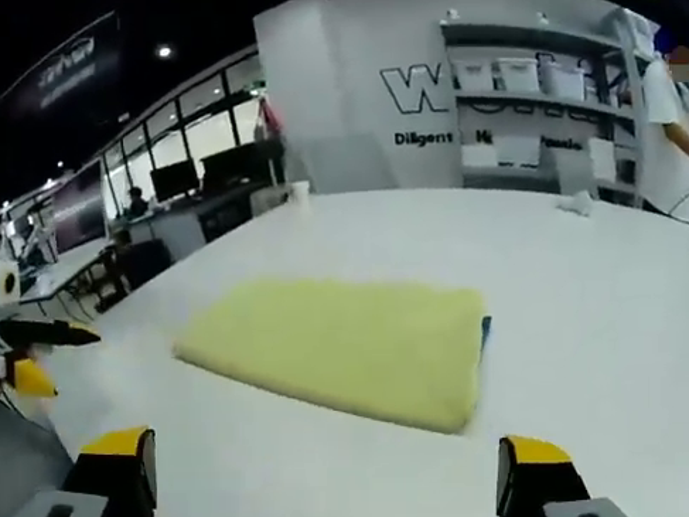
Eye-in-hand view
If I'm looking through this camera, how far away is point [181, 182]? 105.3 inches
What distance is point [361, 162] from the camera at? 56.2 inches
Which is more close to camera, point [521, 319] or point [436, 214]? point [521, 319]
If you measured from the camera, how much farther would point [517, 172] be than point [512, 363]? 60.2 inches
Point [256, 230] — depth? 34.9 inches
